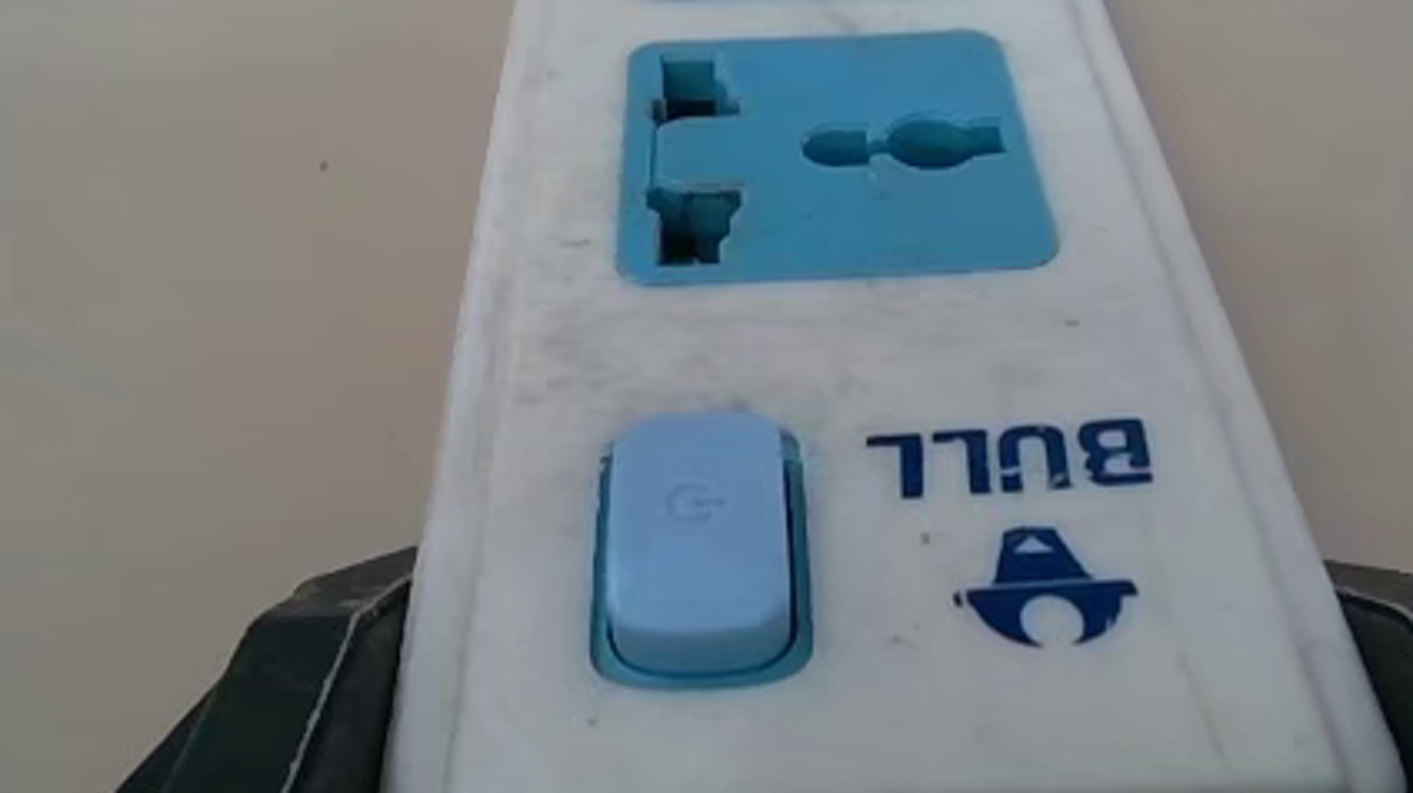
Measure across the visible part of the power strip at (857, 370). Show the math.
Real span ~ 5.7 cm
Edges: (424, 539), (1192, 241)
Apparent span = sqrt((1192 - 424)**2 + (539 - 241)**2) = 824 px
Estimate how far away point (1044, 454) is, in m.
0.081
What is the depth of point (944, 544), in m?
0.076
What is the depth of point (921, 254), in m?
0.094
